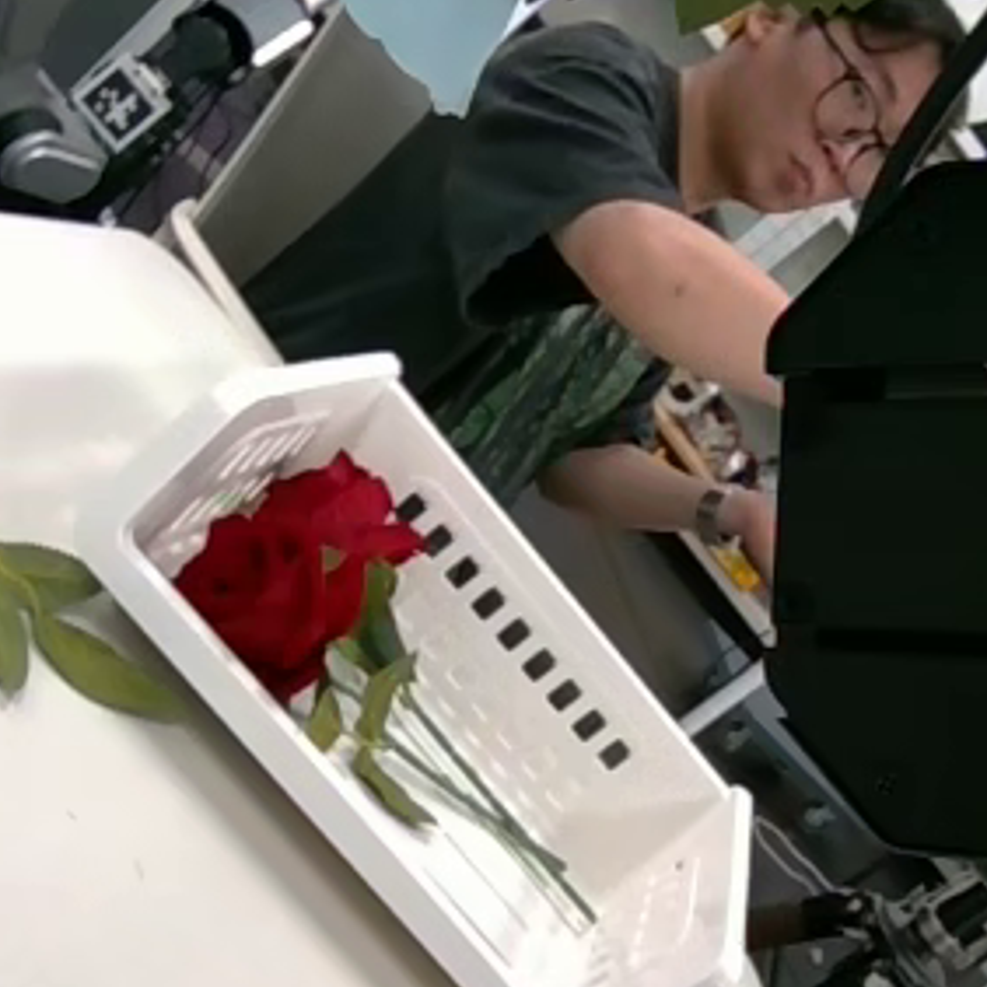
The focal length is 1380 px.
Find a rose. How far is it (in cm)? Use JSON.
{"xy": [274, 586], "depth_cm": 62.9}
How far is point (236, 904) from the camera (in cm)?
57.5
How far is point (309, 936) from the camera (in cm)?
60.6
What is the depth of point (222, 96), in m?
1.986
